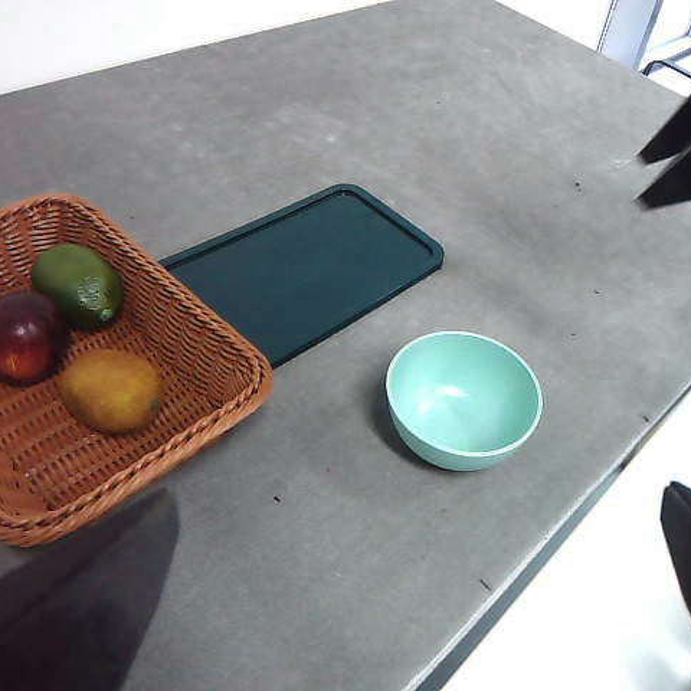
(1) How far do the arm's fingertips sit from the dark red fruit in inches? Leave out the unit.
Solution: 17
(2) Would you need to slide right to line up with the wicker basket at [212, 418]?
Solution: no
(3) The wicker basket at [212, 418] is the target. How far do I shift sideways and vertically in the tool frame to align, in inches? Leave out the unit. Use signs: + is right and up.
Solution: (-6, -5)
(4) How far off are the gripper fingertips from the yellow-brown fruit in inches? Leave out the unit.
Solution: 15
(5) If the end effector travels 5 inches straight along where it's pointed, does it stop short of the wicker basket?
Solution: yes
